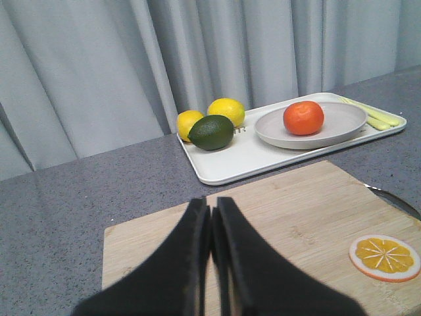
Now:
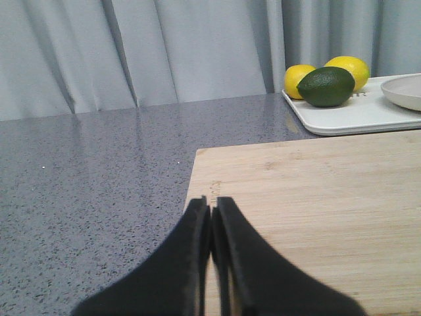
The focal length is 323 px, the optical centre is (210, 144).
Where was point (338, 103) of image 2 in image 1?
[224, 145]
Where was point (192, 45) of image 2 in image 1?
[82, 103]
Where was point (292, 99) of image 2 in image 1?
[186, 143]
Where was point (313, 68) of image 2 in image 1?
[199, 114]
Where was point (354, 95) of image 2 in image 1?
[237, 131]
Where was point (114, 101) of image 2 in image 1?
[7, 170]
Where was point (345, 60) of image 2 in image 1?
[223, 103]
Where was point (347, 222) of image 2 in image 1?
hidden
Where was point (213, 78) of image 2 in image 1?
[109, 129]
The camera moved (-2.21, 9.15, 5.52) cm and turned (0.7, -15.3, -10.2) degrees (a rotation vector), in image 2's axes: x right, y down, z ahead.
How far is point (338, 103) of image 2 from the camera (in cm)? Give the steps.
In image 1: (224, 145)
Lens distortion: small
Corrected for the turn = (224, 145) rotated by (-0.7, 15.3, 10.2) degrees = (312, 160)
Disparity in y = 160 - 103 = 57 px
Pixels from centre = 160 - 144 = 16 px
Depth = (focal length × move down - pixels from centre × move ahead) / disparity = (323 × 9.15 - 16 × 5.52) / 57 = (2955.45 - 88.32) / 57 = 2867.13 / 57 = 50.3 cm
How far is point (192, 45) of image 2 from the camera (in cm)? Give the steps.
In image 1: (82, 103)
Lens distortion: small
Corrected for the turn = (82, 103) rotated by (-0.7, 15.3, 10.2) degrees = (182, 96)
Disparity in y = 96 - 45 = 51 px
Pixels from centre = 96 - 144 = -48 px
Depth = (focal length × move down - pixels from centre × move ahead) / disparity = (323 × 9.15 - (-48) × 5.52) / 51 = (2955.45 - (-264.96)) / 51 = 3220.41 / 51 = 63.1 cm
